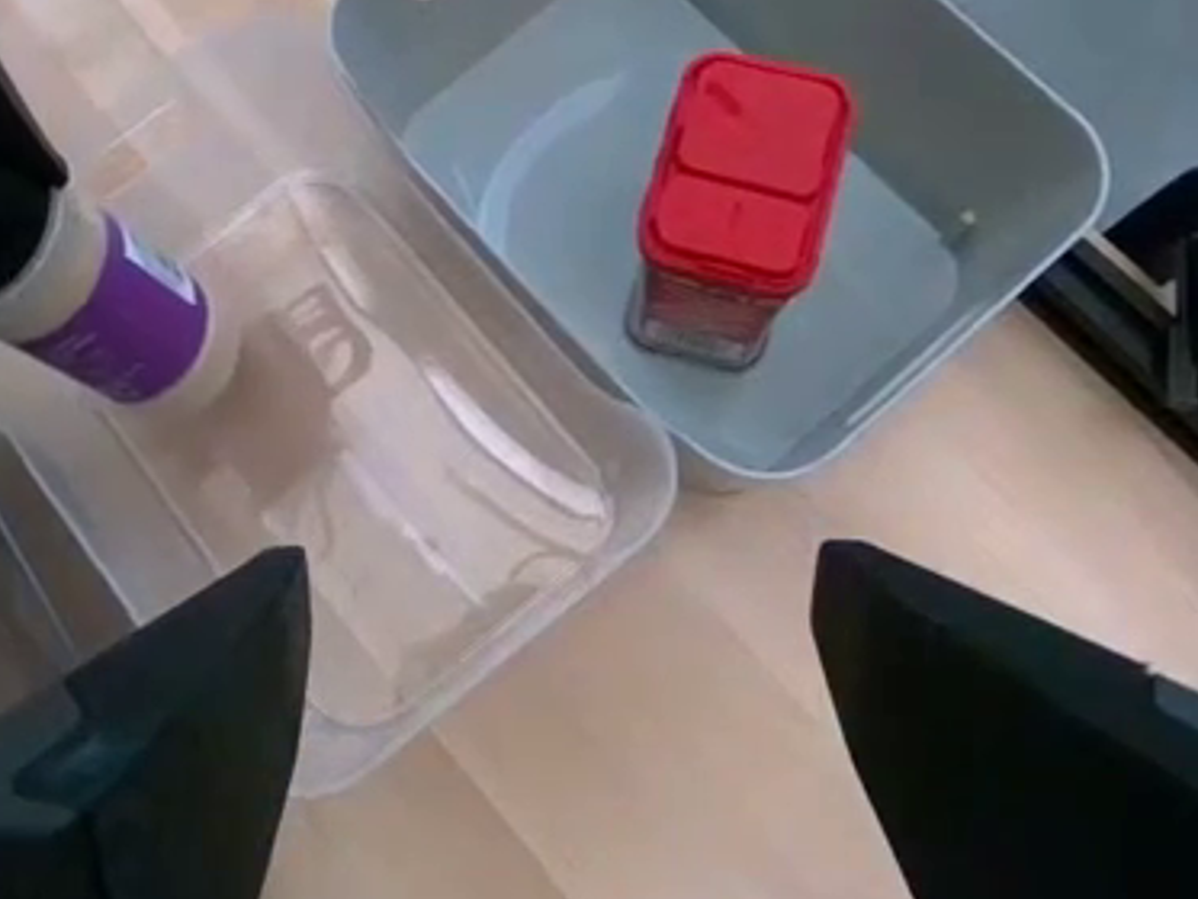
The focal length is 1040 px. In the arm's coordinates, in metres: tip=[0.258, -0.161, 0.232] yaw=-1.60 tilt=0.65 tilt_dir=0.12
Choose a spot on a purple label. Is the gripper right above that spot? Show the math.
Purple label: pixel (117, 309)
Going straight down, the gripper lands at: (570, 689)
Error right in the picture: about -0.120 m
Error up in the picture: about 0.098 m
Picture right, in the arm's axes = (cos(yaw), sin(yaw)) = (cos(-1.60), sin(-1.60)) = (-0.029, -1.000)
Picture up, in the arm's axes = (-sin(yaw), cos(yaw)) = (1.000, -0.029)
Move = error right * picture right + error up * picture up = -0.120 * (-0.029, -1.000) + 0.098 * (1.000, -0.029) = (0.101, 0.117) m
New position = tip + move = (0.258, -0.161) + (0.101, 0.117) = (0.359, -0.044) m
Distance to move = sqrt(0.101^2 + 0.117^2) = 0.155 m
Lined up (within 0.02 m)? 0.155 >= 0.02, so no
